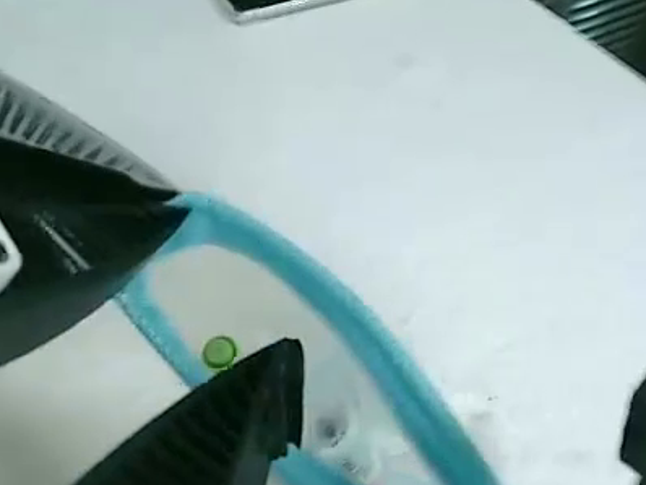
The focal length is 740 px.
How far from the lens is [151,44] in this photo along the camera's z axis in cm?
52.7

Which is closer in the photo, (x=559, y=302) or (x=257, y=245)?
(x=257, y=245)

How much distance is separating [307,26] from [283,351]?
1.502 feet

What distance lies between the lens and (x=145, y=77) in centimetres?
50.4

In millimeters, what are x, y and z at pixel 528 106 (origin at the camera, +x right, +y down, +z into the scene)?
(143, -95, 512)

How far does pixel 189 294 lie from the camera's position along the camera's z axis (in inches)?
15.05

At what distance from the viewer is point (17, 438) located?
0.320 meters

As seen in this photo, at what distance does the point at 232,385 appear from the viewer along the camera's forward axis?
0.395 ft

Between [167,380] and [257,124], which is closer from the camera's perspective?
[167,380]

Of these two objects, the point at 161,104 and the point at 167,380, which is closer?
the point at 167,380

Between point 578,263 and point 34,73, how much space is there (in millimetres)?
372

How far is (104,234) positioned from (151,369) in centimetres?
19.2

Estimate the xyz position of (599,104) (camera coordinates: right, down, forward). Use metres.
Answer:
(0.194, -0.097, 0.515)

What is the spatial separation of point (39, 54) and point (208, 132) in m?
0.143

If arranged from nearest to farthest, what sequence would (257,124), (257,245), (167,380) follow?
(257,245), (167,380), (257,124)

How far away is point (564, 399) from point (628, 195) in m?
0.163

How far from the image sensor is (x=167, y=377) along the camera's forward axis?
345 mm

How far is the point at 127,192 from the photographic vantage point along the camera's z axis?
0.611 feet

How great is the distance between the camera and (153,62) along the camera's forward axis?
0.514 m

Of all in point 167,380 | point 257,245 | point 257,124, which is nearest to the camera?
point 257,245

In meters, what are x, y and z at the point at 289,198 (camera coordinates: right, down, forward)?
(-0.020, -0.026, 0.437)

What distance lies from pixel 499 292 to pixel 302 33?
0.844 feet

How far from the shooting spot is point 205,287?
0.385 metres
